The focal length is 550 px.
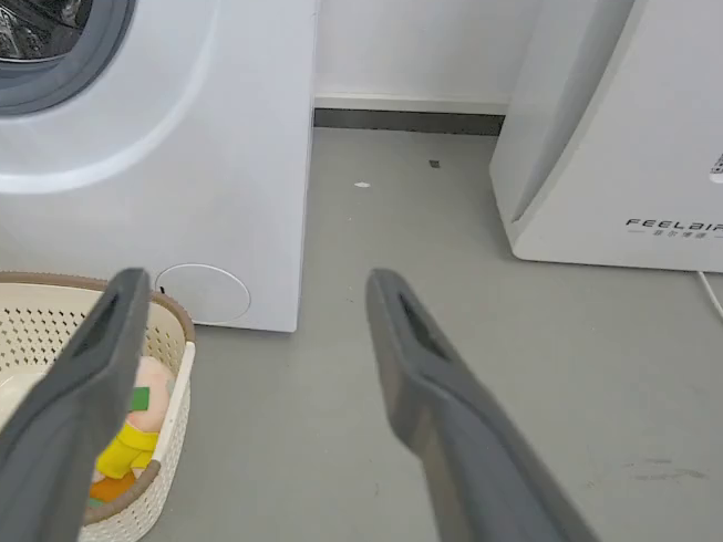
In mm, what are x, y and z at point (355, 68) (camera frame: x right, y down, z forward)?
(-10, -354, 952)

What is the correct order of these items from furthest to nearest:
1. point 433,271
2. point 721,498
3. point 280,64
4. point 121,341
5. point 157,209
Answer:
point 433,271 → point 721,498 → point 157,209 → point 280,64 → point 121,341

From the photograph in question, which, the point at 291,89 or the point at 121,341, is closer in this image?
the point at 121,341

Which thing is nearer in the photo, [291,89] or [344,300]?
[291,89]

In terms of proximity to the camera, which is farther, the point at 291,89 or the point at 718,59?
the point at 718,59

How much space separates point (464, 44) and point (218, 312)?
0.613 meters

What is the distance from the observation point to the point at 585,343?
749 millimetres

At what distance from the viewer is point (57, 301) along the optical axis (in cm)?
53.8

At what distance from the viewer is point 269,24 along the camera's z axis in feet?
1.265

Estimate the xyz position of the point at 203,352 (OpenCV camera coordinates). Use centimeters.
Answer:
(-19.7, 10.2, 66.6)

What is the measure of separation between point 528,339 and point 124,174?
533mm

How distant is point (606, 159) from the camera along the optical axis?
679mm

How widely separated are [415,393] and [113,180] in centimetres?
47.3

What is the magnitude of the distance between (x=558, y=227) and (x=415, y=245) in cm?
18.8

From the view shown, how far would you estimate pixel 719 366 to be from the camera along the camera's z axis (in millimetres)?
745

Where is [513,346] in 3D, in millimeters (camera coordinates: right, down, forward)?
(183, 93, 734)

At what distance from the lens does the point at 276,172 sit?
0.483m

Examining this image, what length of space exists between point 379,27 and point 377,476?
0.686 meters

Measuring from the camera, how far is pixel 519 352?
0.730 meters

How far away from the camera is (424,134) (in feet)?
3.432

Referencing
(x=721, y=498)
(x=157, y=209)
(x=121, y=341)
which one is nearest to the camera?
(x=121, y=341)

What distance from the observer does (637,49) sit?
0.576 m

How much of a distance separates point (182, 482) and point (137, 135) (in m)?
0.358
